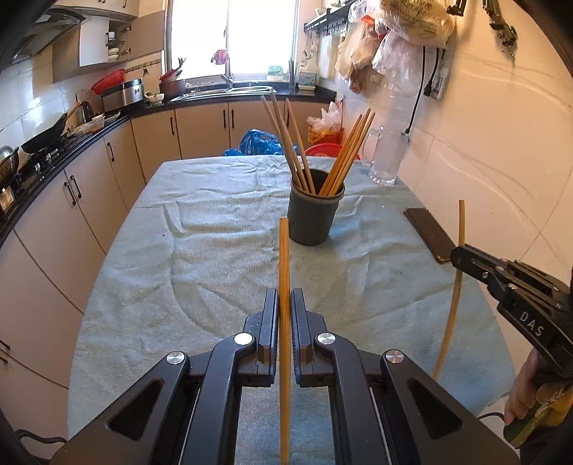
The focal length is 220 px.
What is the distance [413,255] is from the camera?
1.188ft

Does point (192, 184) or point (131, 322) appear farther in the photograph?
point (192, 184)

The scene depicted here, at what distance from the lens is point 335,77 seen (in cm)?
117.7

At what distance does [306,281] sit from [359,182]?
35.1cm

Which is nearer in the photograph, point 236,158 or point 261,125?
point 236,158

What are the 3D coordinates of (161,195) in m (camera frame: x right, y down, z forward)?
(-0.280, -0.099, 0.439)

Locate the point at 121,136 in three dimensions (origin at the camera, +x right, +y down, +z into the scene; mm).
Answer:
(-1062, -670, 1028)

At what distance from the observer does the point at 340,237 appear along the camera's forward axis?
382mm

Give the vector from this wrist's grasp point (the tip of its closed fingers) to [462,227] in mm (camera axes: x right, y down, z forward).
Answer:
(151, -44, 12)

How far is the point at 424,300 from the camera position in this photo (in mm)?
290

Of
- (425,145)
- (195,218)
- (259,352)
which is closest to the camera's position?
(259,352)

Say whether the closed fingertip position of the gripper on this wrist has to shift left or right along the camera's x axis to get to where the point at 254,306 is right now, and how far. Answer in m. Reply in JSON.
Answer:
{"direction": "left", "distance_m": 0.039}

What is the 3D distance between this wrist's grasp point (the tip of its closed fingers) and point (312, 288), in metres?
0.18

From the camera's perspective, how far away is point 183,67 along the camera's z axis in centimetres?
120.2

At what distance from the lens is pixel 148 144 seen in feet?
4.12

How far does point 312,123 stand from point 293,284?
118.2cm

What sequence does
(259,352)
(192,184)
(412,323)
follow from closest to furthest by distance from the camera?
(259,352) → (412,323) → (192,184)

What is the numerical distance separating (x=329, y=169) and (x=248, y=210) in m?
0.29

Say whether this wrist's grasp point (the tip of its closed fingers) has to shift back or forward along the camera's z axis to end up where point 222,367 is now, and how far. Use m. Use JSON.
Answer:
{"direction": "back", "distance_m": 0.070}

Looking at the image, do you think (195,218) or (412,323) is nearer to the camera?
(412,323)

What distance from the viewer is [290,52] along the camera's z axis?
54.77 inches

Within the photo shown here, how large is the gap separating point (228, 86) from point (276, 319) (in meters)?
1.88

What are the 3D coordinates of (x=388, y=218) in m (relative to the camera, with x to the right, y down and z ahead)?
(0.224, -0.045, 0.437)

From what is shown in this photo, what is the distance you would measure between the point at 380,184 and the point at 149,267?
56.5 cm

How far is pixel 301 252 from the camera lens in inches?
13.72

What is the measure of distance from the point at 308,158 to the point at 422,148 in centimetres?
40.9

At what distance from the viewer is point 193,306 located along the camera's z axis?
0.26 m
